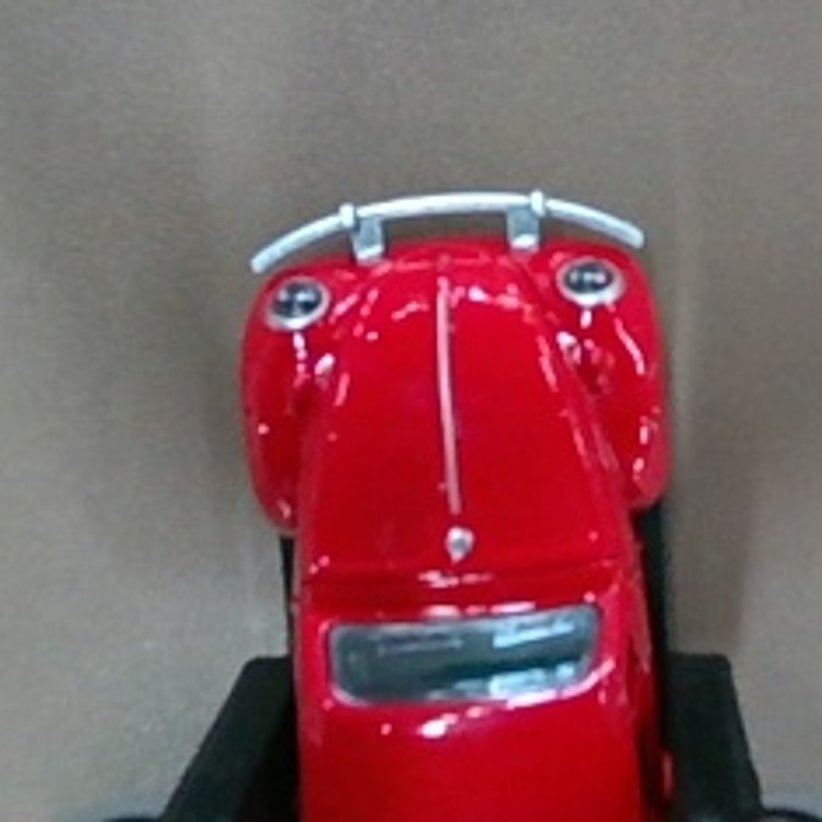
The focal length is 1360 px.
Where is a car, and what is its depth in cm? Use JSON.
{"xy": [459, 449], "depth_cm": 13.1}
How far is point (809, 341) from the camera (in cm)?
16.4
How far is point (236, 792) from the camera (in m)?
0.131
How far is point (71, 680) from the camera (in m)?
0.164
